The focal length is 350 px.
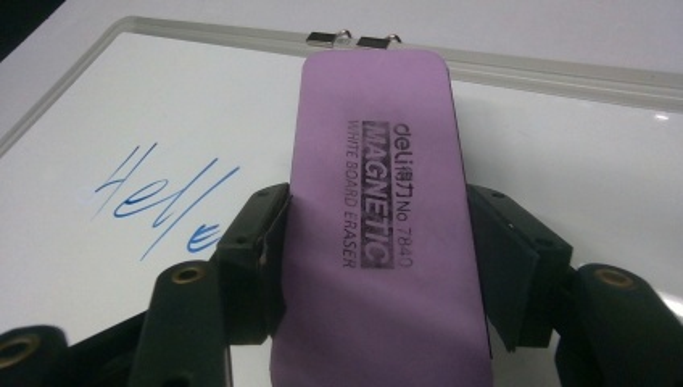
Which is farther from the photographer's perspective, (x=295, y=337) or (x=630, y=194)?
(x=630, y=194)

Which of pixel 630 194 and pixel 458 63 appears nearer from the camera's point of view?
pixel 630 194

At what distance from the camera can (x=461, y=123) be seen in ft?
0.498

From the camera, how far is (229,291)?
0.231 feet

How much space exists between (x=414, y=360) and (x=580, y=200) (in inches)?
3.58

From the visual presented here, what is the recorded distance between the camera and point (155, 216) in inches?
7.11

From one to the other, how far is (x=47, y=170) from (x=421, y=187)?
258mm

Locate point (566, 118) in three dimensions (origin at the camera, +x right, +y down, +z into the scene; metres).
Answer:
(0.090, -0.030, 0.139)

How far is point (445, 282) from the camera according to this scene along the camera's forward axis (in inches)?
3.14

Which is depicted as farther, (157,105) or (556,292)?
(157,105)

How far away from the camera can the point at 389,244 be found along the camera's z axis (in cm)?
8.4

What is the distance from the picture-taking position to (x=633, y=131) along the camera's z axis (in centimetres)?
12.9

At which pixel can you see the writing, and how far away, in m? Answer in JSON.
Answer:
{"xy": [163, 200], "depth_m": 0.184}

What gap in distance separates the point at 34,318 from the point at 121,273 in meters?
0.052

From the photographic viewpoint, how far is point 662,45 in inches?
5.81

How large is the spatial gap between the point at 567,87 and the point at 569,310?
117 mm

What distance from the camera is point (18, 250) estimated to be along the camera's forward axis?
20.1cm

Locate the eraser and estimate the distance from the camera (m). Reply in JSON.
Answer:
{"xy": [379, 200], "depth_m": 0.088}

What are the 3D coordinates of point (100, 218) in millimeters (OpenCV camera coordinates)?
(-133, 13, 193)
